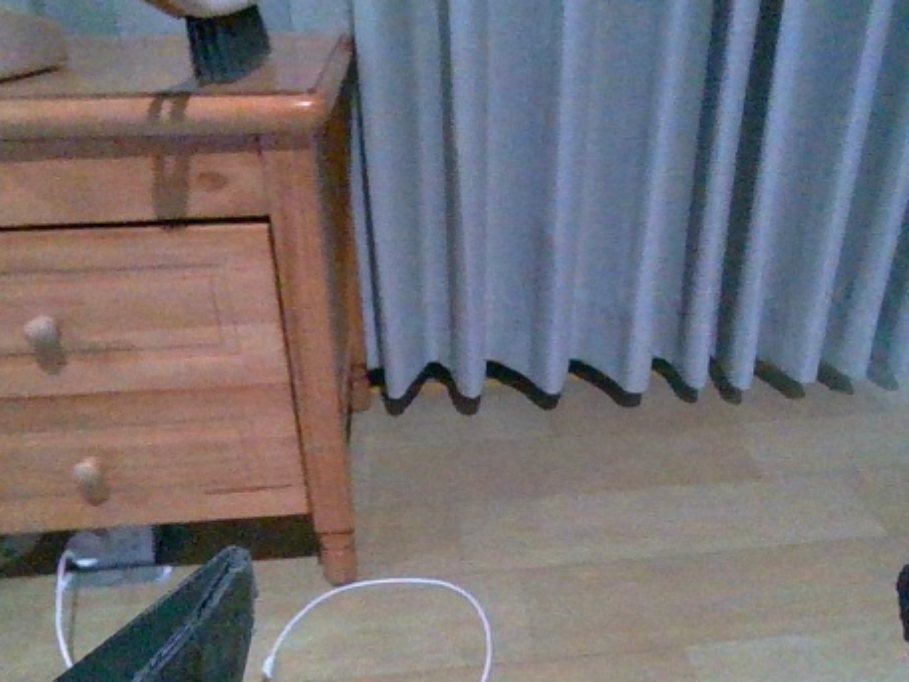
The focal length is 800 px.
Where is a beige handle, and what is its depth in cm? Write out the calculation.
Location: (42, 336)
Edge pixels: (36, 317), (59, 370)
Size in pixels = sqrt((59 - 36)**2 + (370 - 317)**2) = 58 px
Real size ~ 4.9 cm
Depth = focal length * real size / size in pixels = 800 * 4.9 / 58 = 67.6 cm
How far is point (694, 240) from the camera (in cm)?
103.9
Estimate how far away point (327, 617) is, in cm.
84.9
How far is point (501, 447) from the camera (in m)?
1.127
